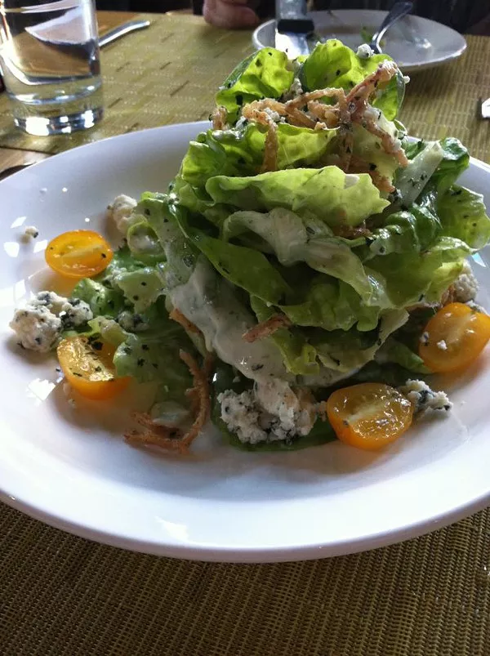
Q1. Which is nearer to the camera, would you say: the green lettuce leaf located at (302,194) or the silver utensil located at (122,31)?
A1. the green lettuce leaf

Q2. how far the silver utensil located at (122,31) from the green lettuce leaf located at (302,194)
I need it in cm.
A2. 40.3 cm

